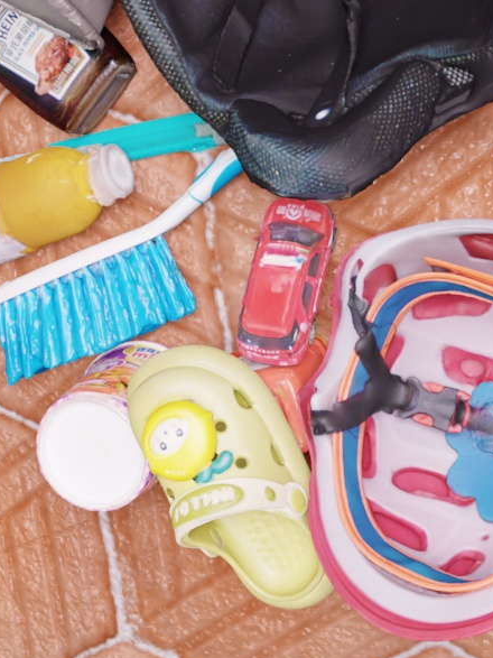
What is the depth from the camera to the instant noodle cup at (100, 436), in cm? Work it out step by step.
Opposite edges: (112, 349), (111, 510)
True size across the line of sight: about 11.5 cm
Size in pixels = sqrt((112 - 111)^2 + (510 - 349)^2) = 161 px
Focal length: about 1030 px
Depth = focal length * true size / size in pixels = 1030 * 11.5 / 161 = 73.6 cm
